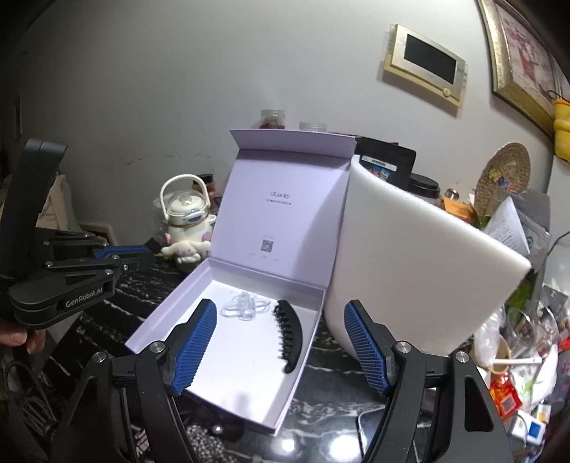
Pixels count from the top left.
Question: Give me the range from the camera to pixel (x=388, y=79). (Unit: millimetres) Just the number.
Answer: 378

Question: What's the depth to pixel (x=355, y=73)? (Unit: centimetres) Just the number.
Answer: 39.1

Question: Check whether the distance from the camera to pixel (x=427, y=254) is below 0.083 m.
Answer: nope

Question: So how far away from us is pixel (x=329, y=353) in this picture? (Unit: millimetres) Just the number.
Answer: 298

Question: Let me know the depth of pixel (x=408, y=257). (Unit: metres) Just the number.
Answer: 0.189

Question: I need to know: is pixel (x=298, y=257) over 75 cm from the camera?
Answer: nope

